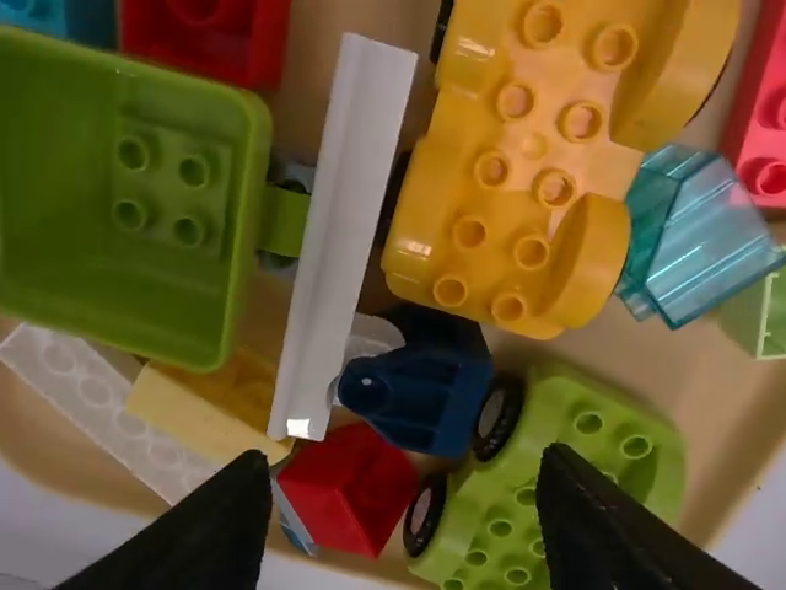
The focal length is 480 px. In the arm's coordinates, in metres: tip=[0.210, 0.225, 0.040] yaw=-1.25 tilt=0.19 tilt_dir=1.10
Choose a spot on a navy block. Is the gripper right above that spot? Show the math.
Navy block: pixel (424, 386)
Where the gripper would land: (423, 385)
Error right in the image ≈ 0.001 m
Error up in the image ≈ 0.000 m
Image right, in the arm's axes = (cos(yaw), sin(yaw)) = (cos(-1.25), sin(-1.25)) = (0.315, -0.949)
Image up, in the arm's axes = (-sin(yaw), cos(yaw)) = (0.949, 0.315)
Move = error right * image right + error up * image up = 0.001 * (0.315, -0.949) + 0.000 * (0.949, 0.315) = (0.000, -0.001) m
Goal = tip + move = (0.210, 0.225) + (0.000, -0.001) = (0.210, 0.224) m
Length of the move = sqrt(0.000^2 + (-0.001)^2) = 0.001 m
Lined up (within 0.02 m)? 0.001 < 0.02, so yes
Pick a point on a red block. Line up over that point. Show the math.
Red block: pixel (351, 489)
Where the gripper would land: (423, 385)
Error right in the image ≈ -0.024 m
Error up in the image ≈ -0.046 m
Image right, in the arm's axes = (cos(yaw), sin(yaw)) = (cos(-1.25), sin(-1.25)) = (0.315, -0.949)
Image up, in the arm's axes = (-sin(yaw), cos(yaw)) = (0.949, 0.315)
Move = error right * image right + error up * image up = -0.024 * (0.315, -0.949) + (-0.046) * (0.949, 0.315) = (-0.051, 0.008) m
Goal = tip + move = (0.210, 0.225) + (-0.051, 0.008) = (0.159, 0.233) m
Length of the move = sqrt((-0.051)^2 + 0.008^2) = 0.052 m
Lined up before the move (within 0.02 m)? 0.052 >= 0.02, so no
